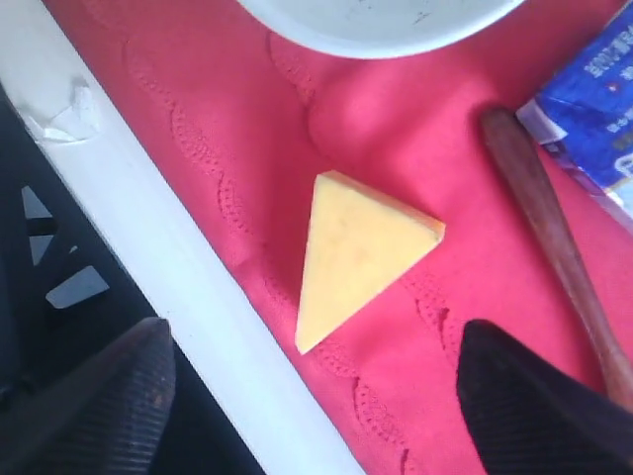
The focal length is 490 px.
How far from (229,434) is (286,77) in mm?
167

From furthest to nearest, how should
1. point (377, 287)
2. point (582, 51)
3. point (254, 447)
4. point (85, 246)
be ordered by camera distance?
point (85, 246)
point (254, 447)
point (377, 287)
point (582, 51)

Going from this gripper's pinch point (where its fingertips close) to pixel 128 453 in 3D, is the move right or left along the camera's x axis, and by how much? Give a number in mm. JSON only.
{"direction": "left", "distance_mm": 34}

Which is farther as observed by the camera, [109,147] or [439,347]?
[109,147]

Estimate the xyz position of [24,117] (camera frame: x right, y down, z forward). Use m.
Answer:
(-0.146, -0.051, 0.247)

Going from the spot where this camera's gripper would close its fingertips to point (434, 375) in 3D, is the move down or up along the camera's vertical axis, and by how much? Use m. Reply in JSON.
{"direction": "down", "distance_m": 0.031}

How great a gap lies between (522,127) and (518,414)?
0.421 feet

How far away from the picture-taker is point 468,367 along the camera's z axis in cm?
10.4

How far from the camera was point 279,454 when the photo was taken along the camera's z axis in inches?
8.88

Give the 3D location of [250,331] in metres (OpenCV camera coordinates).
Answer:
(-0.029, 0.051, 0.223)

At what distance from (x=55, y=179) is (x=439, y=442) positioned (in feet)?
0.82

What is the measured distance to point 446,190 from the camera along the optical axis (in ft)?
0.65

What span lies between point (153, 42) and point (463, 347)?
18.7 centimetres

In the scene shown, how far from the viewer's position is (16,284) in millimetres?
306

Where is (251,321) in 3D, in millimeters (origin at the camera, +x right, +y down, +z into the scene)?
(-29, 47, 222)

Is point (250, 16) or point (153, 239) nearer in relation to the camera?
point (250, 16)

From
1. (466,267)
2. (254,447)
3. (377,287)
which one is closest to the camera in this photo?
(377,287)

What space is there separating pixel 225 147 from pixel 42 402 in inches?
5.89

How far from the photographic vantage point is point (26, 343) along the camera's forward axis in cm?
33.5

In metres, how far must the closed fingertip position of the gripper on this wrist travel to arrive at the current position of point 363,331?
0.09

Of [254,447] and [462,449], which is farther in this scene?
[254,447]

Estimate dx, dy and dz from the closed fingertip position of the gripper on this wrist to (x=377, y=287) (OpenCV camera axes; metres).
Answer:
(0.021, -0.009, 0.055)

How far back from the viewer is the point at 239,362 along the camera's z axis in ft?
0.74

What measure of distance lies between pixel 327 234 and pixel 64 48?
0.536ft

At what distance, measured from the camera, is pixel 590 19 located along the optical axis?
0.592 feet

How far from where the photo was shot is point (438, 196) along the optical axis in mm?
198

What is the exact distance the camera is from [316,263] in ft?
0.59
